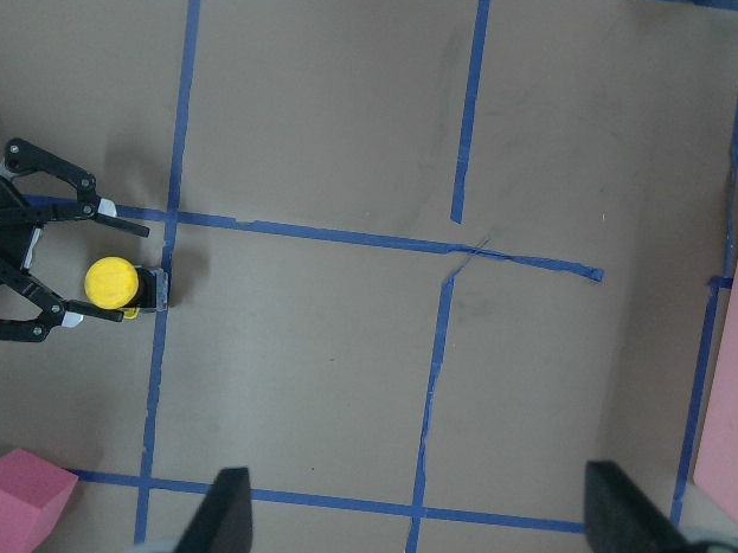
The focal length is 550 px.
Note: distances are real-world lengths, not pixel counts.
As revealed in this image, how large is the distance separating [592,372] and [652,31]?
29.9cm

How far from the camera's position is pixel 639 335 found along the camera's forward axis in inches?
19.24

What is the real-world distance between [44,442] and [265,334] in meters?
0.22

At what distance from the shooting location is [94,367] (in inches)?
19.01

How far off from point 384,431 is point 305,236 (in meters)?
0.19

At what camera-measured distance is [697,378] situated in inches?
19.38

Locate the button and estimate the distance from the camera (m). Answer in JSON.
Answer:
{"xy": [111, 282], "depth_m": 0.402}

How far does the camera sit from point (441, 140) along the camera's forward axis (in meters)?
0.47

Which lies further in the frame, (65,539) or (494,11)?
(65,539)

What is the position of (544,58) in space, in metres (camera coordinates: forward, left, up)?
(0.467, -0.149, 0.185)

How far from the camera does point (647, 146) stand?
0.47 metres

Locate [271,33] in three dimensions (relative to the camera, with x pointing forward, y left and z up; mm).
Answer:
(462, 81, 204)

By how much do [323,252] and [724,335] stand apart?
0.36 metres

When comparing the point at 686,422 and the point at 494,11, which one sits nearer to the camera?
the point at 494,11

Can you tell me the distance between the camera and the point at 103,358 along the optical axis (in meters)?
0.48

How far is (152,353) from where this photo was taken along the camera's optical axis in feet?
1.58

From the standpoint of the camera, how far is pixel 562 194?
1.565 ft
